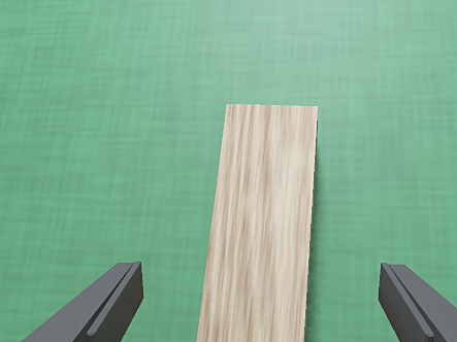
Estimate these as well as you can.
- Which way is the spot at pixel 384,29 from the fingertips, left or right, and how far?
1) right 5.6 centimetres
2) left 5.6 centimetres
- 1) right 5.6 centimetres
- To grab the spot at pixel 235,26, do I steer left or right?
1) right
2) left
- 2) left
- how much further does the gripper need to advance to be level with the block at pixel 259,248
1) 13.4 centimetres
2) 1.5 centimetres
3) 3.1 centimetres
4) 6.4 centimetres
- 2) 1.5 centimetres
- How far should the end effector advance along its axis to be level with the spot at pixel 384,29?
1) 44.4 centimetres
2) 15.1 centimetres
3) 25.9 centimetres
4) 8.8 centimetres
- 4) 8.8 centimetres
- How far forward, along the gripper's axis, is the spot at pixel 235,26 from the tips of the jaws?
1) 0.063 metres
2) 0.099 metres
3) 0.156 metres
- 2) 0.099 metres
